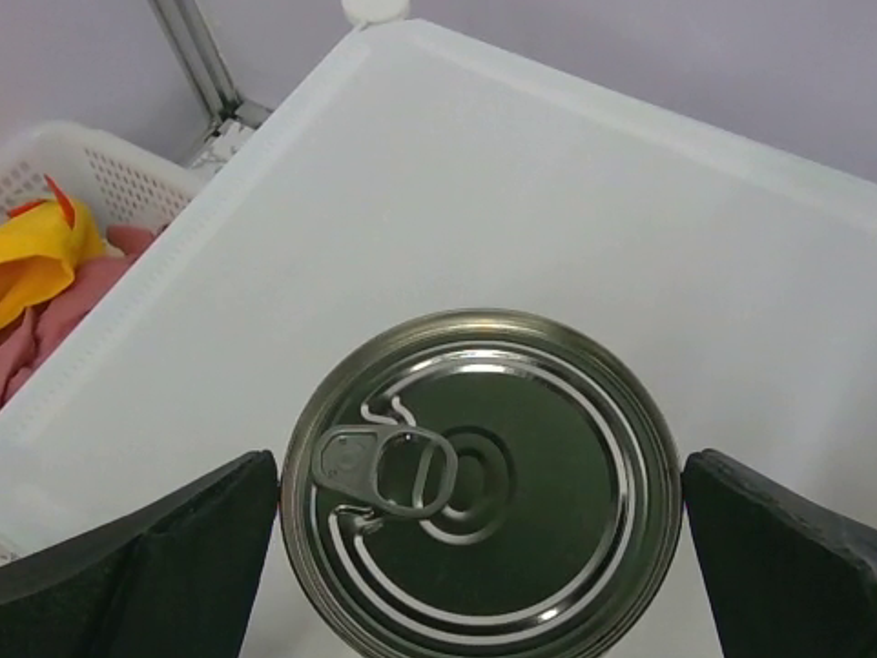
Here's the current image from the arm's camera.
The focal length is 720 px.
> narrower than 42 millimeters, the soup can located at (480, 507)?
no
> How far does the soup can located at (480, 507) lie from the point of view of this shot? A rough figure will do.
Roughly 14 centimeters from the viewpoint.
